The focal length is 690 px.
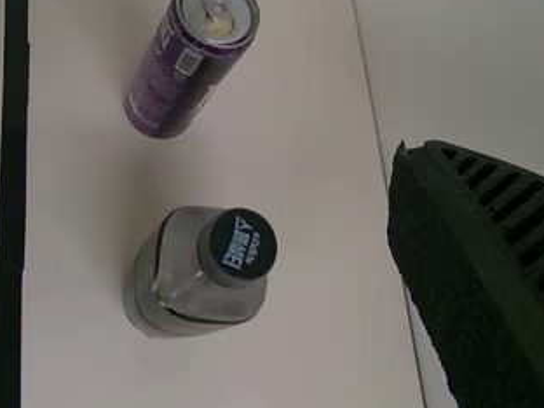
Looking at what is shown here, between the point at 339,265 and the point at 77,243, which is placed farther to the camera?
the point at 339,265

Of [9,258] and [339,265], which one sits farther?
[339,265]

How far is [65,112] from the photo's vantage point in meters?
0.51

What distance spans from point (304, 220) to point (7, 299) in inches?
9.34

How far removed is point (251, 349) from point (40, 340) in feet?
0.50

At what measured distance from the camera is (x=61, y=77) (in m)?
0.52

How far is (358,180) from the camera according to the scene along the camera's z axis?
0.60 metres

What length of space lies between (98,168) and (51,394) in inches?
6.38

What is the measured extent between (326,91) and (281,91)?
45 millimetres

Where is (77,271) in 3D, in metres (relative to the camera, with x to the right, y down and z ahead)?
(-0.138, 0.047, 0.484)

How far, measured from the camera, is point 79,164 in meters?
0.51

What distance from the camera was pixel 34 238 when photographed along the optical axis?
0.48m

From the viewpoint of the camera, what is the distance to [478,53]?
511 millimetres

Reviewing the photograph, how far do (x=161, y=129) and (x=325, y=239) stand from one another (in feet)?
0.53

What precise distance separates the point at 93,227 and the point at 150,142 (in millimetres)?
83

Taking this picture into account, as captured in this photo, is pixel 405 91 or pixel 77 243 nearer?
pixel 77 243

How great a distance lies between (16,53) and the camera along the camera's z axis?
508mm

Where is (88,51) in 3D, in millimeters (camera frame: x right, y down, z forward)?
(-148, -123, 533)

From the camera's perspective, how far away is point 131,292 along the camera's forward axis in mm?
468

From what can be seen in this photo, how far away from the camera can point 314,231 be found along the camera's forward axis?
22.43 inches

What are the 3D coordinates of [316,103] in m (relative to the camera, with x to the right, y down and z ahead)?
(0.039, -0.089, 0.605)
